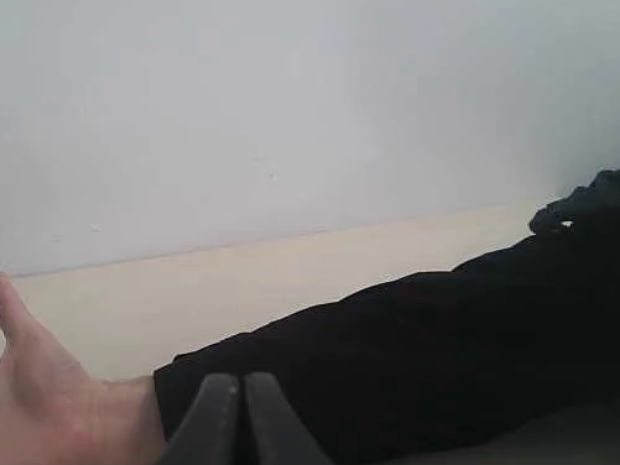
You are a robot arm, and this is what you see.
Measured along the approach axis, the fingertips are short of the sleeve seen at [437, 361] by 18.3 cm.
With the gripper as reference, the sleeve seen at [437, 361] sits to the right.
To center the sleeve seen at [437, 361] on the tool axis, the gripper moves 10.7 cm to the right and 9.6 cm down.
